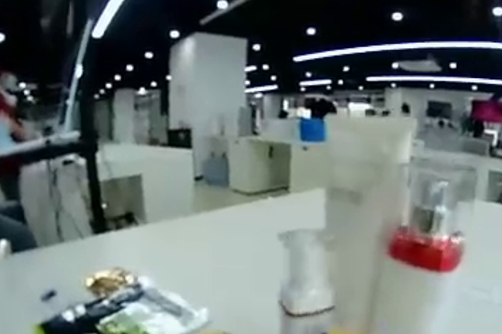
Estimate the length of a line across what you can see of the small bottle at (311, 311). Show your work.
Physical size ≈ 2.9 cm
Opposite edges: (280, 311), (333, 311)
Size in pixels = 333 - 280 = 53 px
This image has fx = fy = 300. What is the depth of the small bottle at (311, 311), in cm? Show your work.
Depth = focal length × physical size / size in pixels = 300 × 2.9 / 53 = 16.4 cm
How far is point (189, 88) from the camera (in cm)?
391.4
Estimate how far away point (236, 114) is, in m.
4.282
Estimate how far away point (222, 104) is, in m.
4.158
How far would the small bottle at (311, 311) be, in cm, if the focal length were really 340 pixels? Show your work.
Depth = focal length × physical size / size in pixels = 340 × 2.9 / 53 = 18.6 cm
